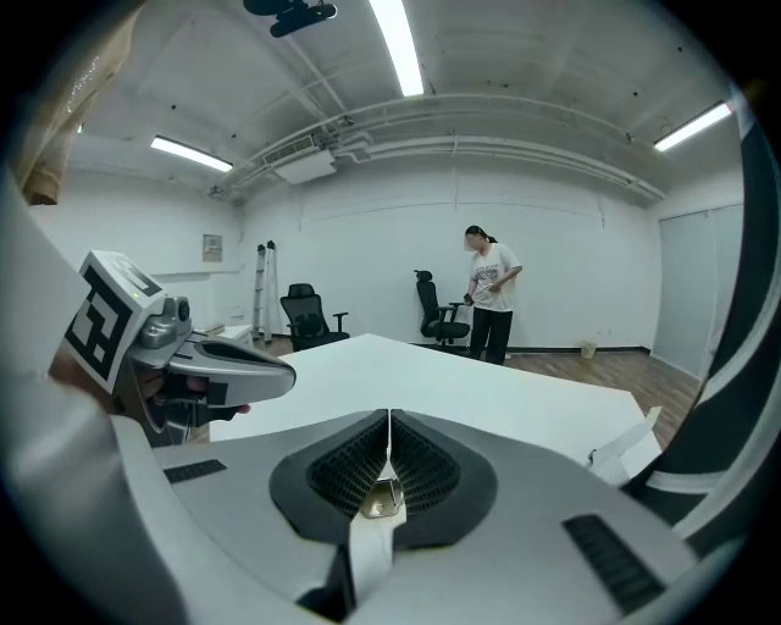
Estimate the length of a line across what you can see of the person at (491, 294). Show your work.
Actual size ≈ 49.5 cm
Edges: (465, 294), (513, 294)
Size in the image = 513 - 465 = 48 px
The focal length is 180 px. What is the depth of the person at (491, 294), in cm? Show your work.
Distance = focal length * actual size / size in the image = 180 * 49.5 / 48 = 185.6 cm
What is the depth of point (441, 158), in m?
2.158
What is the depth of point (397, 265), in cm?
255.7
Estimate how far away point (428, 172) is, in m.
2.235
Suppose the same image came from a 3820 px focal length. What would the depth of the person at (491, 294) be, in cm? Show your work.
Distance = focal length * actual size / size in the image = 3820 * 49.5 / 48 = 3939.4 cm
